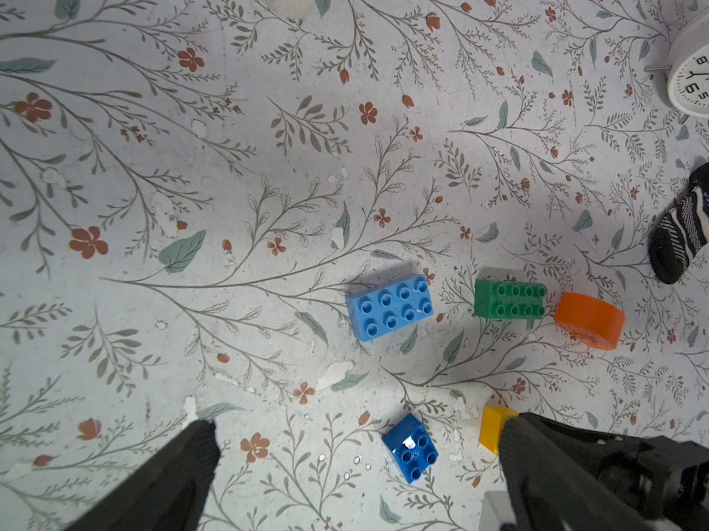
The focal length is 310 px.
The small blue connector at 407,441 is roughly 3 cm across.
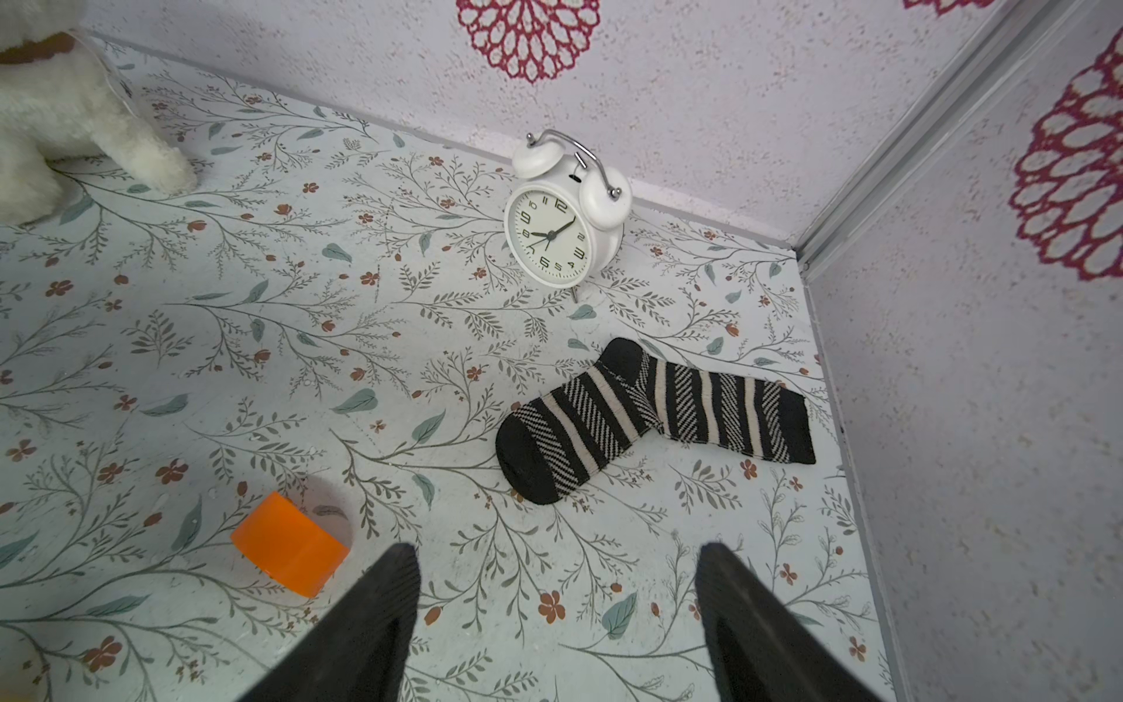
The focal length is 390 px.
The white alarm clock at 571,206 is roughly 11 cm across.
